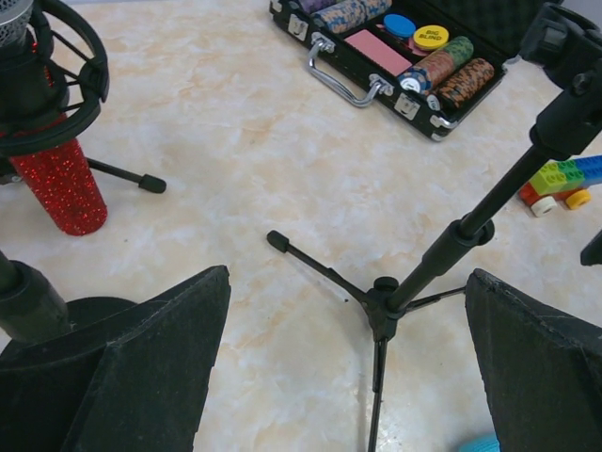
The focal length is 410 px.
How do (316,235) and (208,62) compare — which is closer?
(316,235)

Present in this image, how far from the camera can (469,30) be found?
1.973 ft

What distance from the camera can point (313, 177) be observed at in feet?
1.42

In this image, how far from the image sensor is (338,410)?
31.1cm

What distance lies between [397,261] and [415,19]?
1.419 feet

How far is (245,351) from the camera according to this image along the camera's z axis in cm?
32.4

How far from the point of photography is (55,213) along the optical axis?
1.047 ft

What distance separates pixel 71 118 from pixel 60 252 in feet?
0.55

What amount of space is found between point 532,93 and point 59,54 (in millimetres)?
655

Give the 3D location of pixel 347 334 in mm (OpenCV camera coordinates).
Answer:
(40, 93, 345)

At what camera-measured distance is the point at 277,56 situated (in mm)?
533

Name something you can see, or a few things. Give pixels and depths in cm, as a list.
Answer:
- block train (566, 181): 44.2 cm

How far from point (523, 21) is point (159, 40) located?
1.655ft

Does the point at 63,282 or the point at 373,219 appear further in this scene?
the point at 373,219

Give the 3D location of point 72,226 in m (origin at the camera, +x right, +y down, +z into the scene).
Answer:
(-0.178, 0.000, 0.337)

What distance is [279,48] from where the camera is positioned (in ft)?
1.79

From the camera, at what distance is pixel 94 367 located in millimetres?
76
